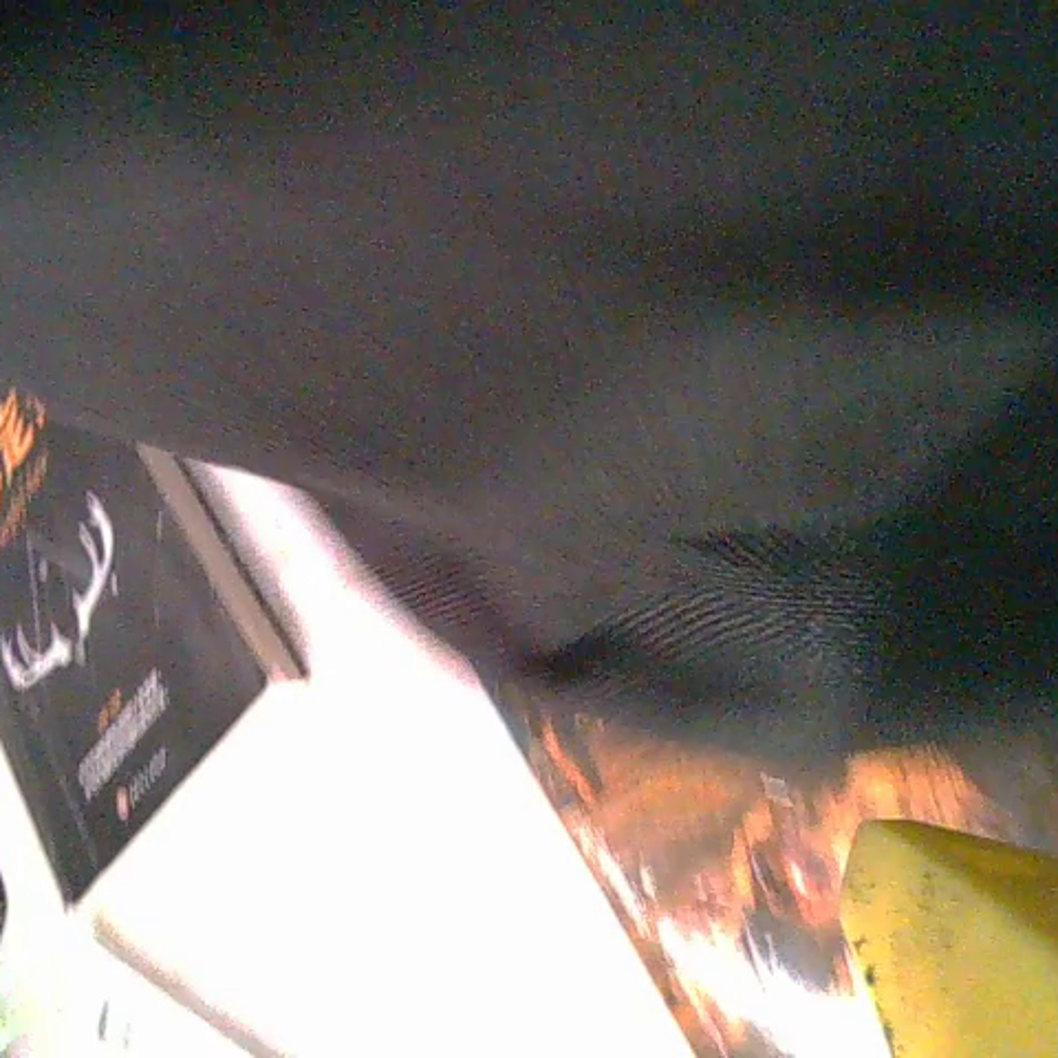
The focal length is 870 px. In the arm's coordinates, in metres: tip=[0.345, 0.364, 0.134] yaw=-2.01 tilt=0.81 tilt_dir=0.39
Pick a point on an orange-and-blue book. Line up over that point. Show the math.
Orange-and-blue book: pixel (748, 882)
Spot straight below the gripper: (733, 736)
Offset right in the image: about 0.001 m
Offset up in the image: about -0.032 m
Image right, in the arm's axes = (cos(yaw), sin(yaw)) = (cos(-2.01), sin(-2.01)) = (-0.425, -0.905)
Image up, in the arm's axes = (-sin(yaw), cos(yaw)) = (0.905, -0.425)
Move = offset right * image right + offset up * image up = 0.001 * (-0.425, -0.905) + (-0.032) * (0.905, -0.425) = (-0.029, 0.013) m
Target = tip + move = (0.345, 0.364) + (-0.029, 0.013) = (0.316, 0.377) m
Length of the move = sqrt((-0.029)^2 + 0.013^2) = 0.032 m
Lined up to begin with (within 0.02 m)? 0.032 >= 0.02, so no
